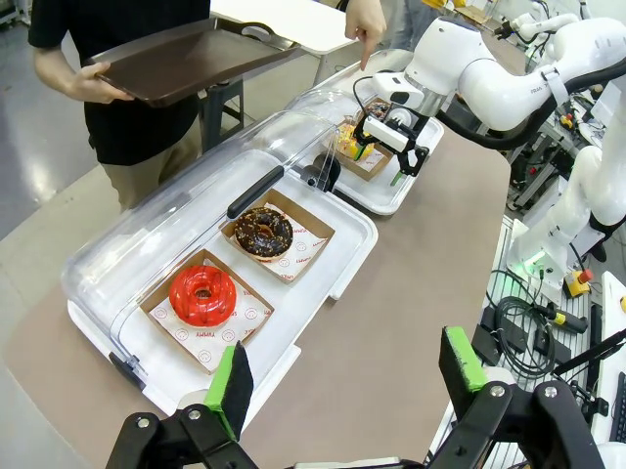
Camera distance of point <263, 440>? 42.1 cm
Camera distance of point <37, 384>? 34.5 cm
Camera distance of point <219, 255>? 55.6 cm
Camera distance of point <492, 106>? 45.4 cm
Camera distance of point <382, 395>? 52.4 cm
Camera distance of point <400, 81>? 52.8 cm
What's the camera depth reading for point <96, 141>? 68.6 cm
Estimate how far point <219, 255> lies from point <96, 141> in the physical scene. 43.9 cm
